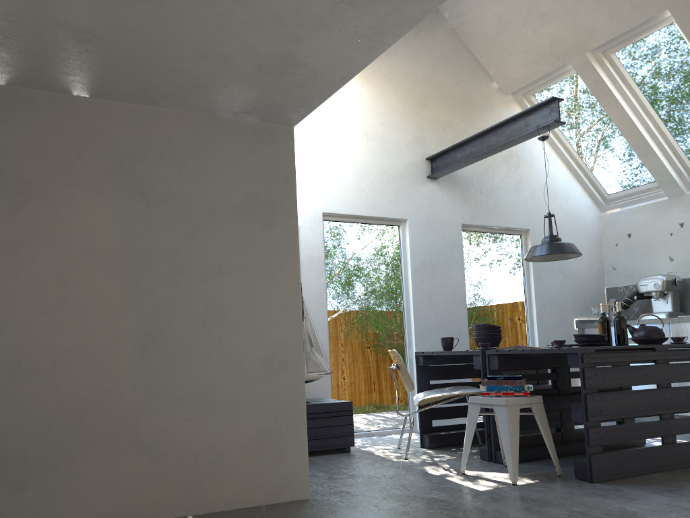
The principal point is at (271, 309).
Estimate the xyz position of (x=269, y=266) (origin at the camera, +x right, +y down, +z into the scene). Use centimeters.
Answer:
(-1, -24, 331)

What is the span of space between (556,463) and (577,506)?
2.40 feet

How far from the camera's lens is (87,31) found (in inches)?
93.6

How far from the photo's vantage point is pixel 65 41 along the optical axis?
2.45m

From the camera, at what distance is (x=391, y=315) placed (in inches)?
232

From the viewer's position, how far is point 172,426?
118 inches

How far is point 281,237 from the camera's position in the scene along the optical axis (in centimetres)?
335

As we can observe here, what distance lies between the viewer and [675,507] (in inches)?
114

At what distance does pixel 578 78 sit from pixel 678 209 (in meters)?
1.75

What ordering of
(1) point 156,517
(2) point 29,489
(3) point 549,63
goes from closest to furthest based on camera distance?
(2) point 29,489 → (1) point 156,517 → (3) point 549,63

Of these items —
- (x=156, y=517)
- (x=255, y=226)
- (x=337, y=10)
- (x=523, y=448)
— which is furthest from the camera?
(x=523, y=448)

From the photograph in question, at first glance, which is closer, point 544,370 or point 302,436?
point 302,436

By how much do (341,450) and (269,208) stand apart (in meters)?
2.32

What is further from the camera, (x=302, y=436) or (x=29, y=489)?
(x=302, y=436)

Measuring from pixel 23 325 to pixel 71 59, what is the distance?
122cm

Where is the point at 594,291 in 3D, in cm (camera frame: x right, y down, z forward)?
(382, -22, 698)

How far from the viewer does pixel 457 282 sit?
20.2 ft

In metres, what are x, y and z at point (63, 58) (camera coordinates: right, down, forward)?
(-0.91, -1.10, 2.58)

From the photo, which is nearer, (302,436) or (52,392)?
(52,392)

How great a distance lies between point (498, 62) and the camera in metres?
6.41

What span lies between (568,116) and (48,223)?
6039mm

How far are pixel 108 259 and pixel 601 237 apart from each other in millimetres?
6373

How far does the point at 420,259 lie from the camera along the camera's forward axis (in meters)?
5.98
